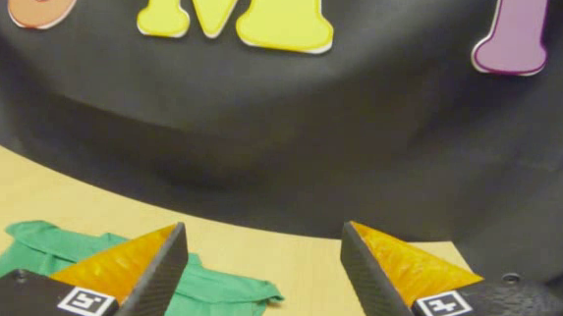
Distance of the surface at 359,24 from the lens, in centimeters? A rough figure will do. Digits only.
40
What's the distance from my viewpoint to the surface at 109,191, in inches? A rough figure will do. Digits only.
26
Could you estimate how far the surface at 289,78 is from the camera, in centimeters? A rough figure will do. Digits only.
46
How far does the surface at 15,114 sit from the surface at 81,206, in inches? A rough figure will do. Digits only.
15
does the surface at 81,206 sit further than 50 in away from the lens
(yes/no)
No
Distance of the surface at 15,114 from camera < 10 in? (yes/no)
No
